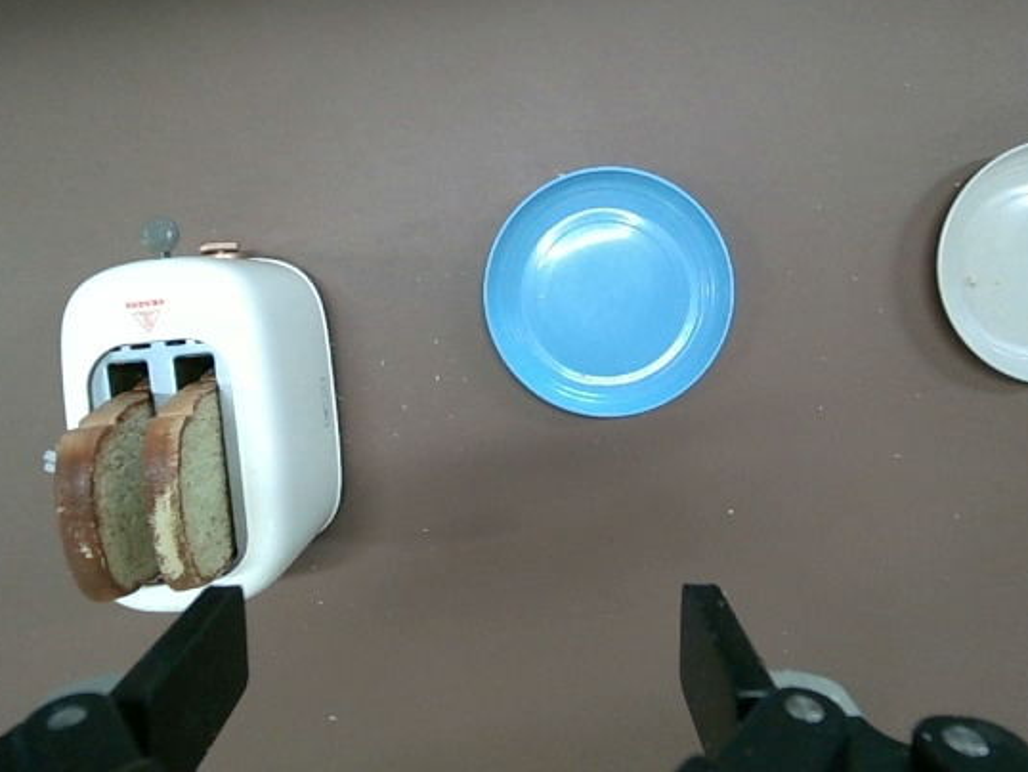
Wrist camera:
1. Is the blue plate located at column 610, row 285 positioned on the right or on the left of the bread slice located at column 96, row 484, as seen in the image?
right
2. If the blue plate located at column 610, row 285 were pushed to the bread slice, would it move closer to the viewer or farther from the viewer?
closer
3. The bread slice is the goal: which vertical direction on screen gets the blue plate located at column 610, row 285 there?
down
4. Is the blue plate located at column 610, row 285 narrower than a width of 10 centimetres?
no
